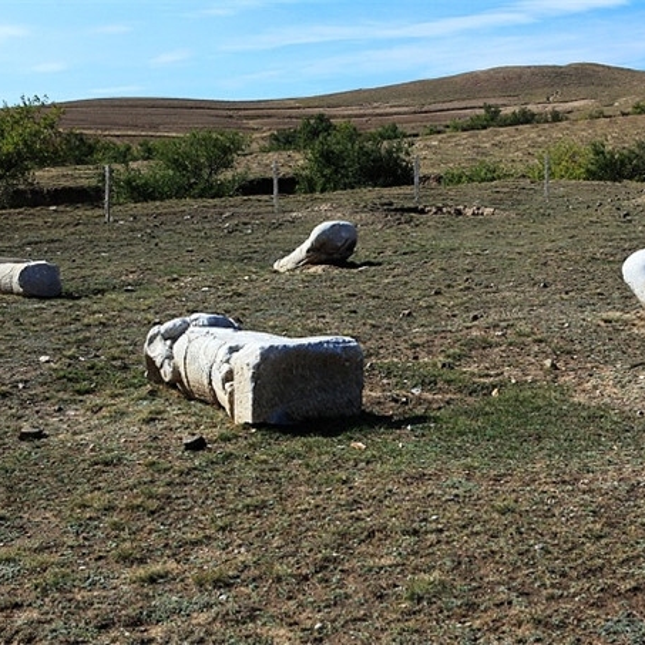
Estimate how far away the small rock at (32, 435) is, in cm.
837.5
